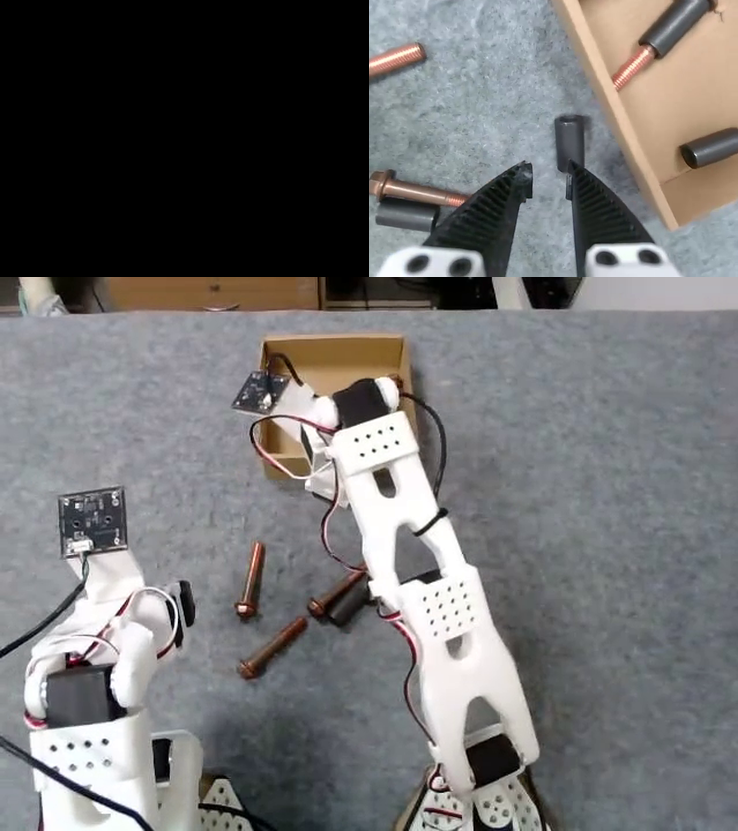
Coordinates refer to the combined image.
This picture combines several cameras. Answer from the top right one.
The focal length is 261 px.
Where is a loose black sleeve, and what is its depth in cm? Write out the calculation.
Position in the image: (569, 141)
Endpoints: (555, 143), (583, 143)
Size in the image = 583 − 555 = 28 px
Real size ≈ 1.8 cm
Depth = focal length × real size / size in the image = 261 × 1.8 / 28 = 16.8 cm
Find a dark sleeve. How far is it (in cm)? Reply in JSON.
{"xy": [664, 39], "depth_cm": 14.9}
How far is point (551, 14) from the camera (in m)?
0.151
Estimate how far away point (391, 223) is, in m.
0.166
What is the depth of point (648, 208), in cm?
20.3
